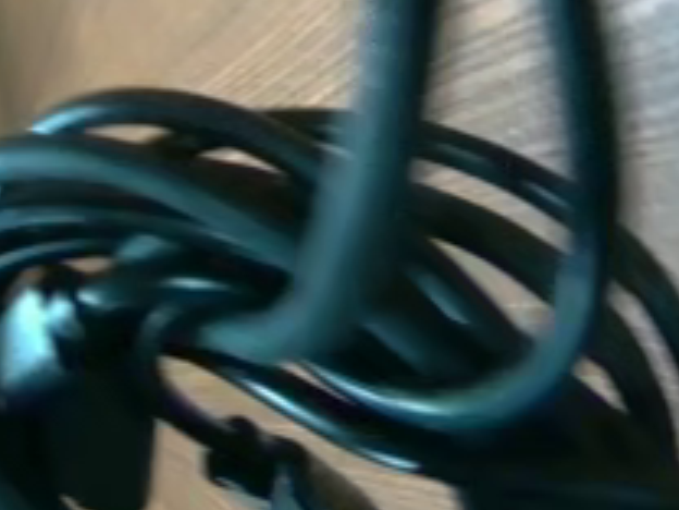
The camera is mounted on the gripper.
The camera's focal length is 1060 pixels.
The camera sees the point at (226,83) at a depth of 0.36 m.
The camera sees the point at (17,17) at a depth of 0.68 m.
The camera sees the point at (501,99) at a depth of 0.23 m.
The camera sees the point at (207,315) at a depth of 0.11 m.
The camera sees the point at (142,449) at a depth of 0.13 m.
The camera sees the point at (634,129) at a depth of 0.20 m.
